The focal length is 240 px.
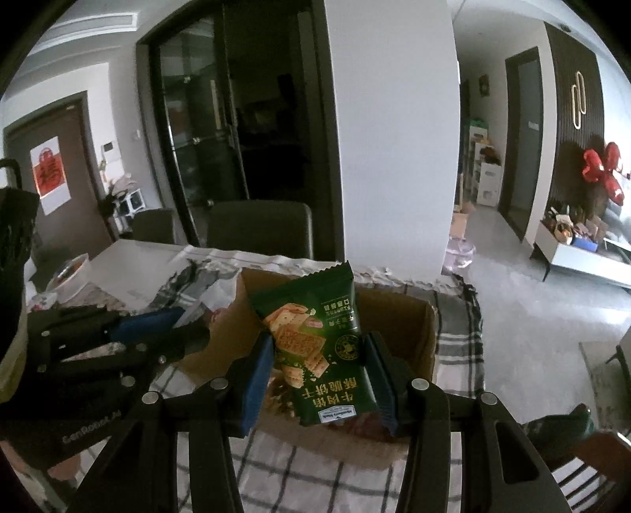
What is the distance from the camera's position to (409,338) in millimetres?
254

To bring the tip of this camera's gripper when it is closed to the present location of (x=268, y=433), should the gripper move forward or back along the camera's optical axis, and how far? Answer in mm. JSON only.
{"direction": "forward", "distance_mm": 119}

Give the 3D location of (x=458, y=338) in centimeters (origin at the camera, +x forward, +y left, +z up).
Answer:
(34.5, -23.0, -11.0)

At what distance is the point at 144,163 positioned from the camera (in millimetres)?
1499

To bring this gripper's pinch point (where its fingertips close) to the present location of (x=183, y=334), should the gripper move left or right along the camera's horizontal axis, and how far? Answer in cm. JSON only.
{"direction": "left", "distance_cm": 7.7}

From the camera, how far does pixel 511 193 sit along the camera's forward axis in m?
2.195

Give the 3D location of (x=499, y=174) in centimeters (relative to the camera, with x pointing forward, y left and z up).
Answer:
(230.0, -230.9, 124.4)

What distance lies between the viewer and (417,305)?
22.5 centimetres

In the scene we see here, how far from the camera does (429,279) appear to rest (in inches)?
18.46

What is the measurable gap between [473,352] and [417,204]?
98.0 centimetres

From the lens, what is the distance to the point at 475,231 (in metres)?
2.090

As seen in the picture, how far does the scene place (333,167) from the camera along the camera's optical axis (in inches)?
45.64

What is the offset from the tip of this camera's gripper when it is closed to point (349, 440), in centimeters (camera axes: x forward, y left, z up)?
(0.7, -2.0, -7.9)

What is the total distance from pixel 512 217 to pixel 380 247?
2.208 metres

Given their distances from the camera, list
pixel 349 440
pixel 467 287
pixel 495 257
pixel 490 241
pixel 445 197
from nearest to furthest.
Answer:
1. pixel 349 440
2. pixel 467 287
3. pixel 445 197
4. pixel 495 257
5. pixel 490 241

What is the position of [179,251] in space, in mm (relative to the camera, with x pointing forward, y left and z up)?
(698, 454, 67)

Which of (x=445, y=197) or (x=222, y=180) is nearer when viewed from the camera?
(x=445, y=197)

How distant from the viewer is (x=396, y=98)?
2.823ft

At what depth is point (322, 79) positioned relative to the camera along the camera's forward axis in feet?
2.921

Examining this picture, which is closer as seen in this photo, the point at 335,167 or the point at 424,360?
the point at 424,360

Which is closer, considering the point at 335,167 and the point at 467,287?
the point at 467,287

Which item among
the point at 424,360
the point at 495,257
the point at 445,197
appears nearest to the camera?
the point at 424,360

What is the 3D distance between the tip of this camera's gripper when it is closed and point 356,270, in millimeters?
405

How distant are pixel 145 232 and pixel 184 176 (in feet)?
3.494

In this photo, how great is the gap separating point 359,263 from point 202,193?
1296mm

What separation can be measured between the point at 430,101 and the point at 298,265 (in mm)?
964

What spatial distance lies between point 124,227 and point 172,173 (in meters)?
0.767
